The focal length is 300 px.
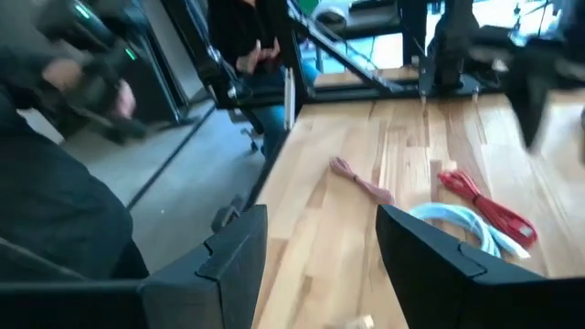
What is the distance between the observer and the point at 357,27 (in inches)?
40.22

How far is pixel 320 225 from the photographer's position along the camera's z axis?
509 millimetres

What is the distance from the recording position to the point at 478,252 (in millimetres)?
69

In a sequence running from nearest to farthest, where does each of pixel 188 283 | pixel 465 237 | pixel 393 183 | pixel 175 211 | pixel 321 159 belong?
1. pixel 188 283
2. pixel 465 237
3. pixel 393 183
4. pixel 321 159
5. pixel 175 211

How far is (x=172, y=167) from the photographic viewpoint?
7.778 ft

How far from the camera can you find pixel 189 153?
2468mm

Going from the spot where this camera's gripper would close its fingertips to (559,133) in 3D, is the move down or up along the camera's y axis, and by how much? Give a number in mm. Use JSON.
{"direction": "up", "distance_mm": 73}

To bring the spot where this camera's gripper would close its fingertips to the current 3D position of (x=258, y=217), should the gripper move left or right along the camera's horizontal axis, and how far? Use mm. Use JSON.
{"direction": "left", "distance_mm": 23}

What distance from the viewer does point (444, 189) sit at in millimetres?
500

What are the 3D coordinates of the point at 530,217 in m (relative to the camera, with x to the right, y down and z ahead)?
(0.339, 0.077, 0.428)

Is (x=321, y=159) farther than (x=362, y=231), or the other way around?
(x=321, y=159)

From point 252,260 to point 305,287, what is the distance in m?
0.382

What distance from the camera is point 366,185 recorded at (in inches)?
21.07

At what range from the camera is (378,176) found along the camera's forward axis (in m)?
0.560

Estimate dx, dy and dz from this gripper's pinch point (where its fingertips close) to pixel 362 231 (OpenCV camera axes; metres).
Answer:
(0.094, 0.090, 0.370)

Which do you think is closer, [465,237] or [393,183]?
[465,237]

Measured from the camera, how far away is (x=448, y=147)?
0.571 metres

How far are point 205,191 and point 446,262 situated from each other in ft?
6.893

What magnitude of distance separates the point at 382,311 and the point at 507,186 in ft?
0.955

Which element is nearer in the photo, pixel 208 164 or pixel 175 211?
pixel 175 211

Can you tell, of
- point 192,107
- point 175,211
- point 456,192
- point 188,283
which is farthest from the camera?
point 192,107

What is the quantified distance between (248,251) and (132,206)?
2384 millimetres

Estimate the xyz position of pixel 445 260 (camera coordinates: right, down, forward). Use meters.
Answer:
(0.033, 0.022, 0.066)

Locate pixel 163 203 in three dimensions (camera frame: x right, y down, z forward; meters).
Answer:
(-0.940, 0.273, 2.063)

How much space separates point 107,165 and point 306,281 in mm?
2818

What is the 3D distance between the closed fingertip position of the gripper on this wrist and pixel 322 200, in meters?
0.443

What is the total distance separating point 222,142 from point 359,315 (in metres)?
2.227
